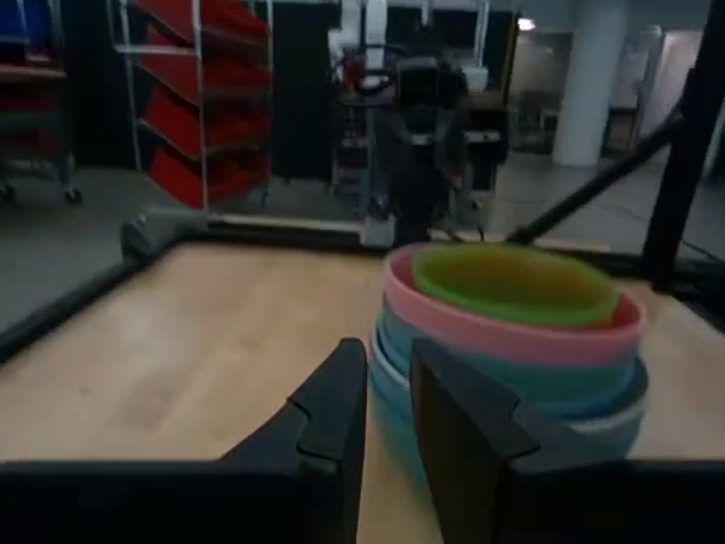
Tell me how far into the scene the point at (251,32) sits, measured from the camera. Round it.
Somewhere near 2.8 m.
Give the depth of the point at (663,86) relative to the camera. Round it.
Its depth is about 4.8 m.
How far from the point at (251,32) is the point at (663,86)? Round it.
Approximately 4.1 m.
Along the viewing direction, how far away is the point at (38,241)? Round it.
That's 2.7 m.
